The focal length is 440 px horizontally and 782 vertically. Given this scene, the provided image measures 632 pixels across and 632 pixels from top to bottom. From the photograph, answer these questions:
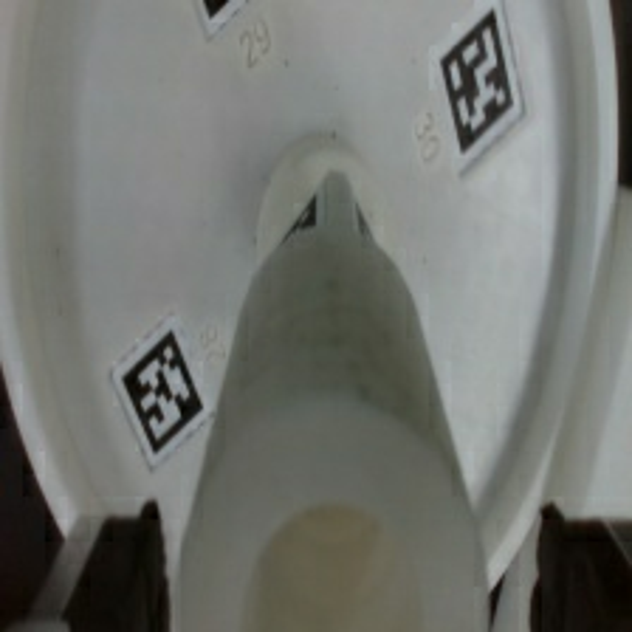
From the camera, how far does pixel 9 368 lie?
13.6cm

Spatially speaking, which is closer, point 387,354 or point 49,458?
point 387,354

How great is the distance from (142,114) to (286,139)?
0.046 m

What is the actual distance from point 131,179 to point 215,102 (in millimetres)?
30

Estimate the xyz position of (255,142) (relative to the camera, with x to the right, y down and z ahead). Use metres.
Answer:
(-0.021, -0.031, 0.147)

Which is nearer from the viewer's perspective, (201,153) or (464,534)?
(464,534)

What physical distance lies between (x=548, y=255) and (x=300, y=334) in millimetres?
129

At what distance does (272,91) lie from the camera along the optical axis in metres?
0.145

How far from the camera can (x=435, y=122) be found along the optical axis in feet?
0.500

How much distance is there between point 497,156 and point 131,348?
13.1cm

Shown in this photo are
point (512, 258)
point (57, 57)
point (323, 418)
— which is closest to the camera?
point (323, 418)

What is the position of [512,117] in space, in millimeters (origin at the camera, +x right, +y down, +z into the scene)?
(66, -38, 154)

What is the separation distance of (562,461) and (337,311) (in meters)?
0.137

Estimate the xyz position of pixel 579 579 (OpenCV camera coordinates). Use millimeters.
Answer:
(42, 24, 72)

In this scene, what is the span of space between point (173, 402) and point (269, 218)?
50 millimetres

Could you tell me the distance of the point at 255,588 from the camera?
0.061 meters

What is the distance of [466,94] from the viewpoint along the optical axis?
15.2cm

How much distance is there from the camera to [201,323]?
0.498 feet

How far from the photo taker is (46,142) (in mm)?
139

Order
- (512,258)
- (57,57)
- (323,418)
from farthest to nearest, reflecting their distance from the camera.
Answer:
(512,258) → (57,57) → (323,418)

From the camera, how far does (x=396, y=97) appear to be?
150mm

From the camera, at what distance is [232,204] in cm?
14.8

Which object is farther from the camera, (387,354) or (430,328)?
(430,328)
